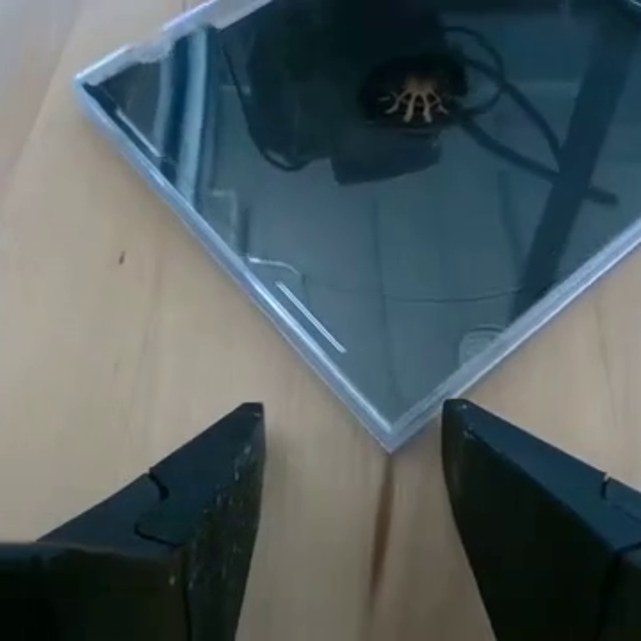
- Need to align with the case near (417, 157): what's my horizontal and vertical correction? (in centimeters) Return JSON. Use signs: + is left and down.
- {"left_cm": -2.0, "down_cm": -4.7}
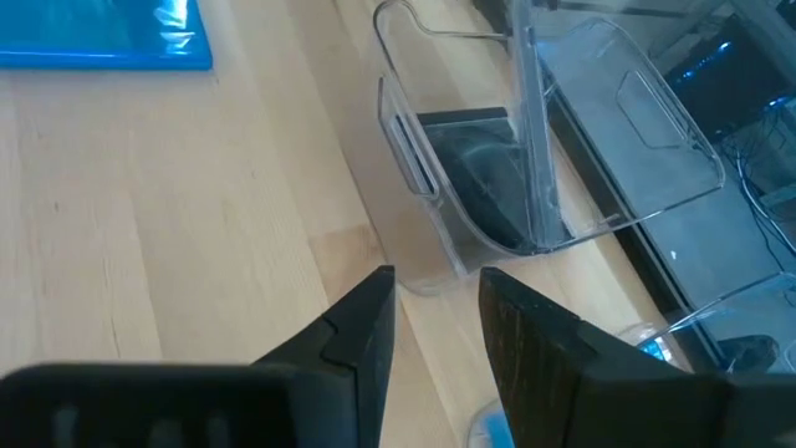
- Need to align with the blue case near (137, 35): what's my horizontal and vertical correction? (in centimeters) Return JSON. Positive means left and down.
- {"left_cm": 18.9, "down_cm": -8.1}
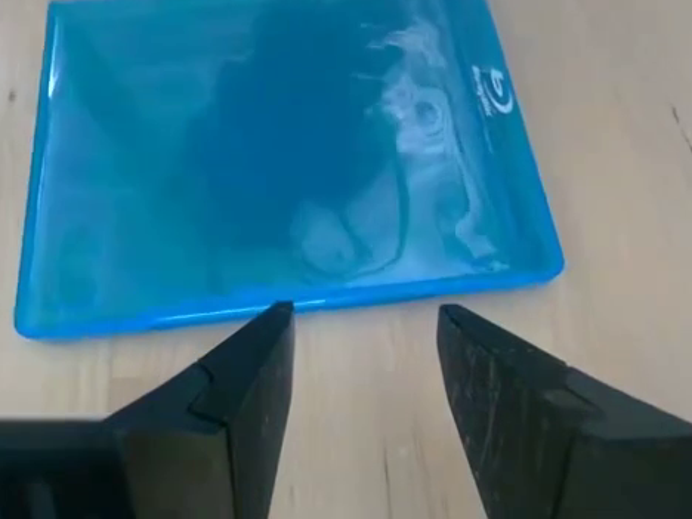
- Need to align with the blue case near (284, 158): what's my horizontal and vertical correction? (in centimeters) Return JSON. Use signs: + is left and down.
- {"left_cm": 2.6, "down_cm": -2.7}
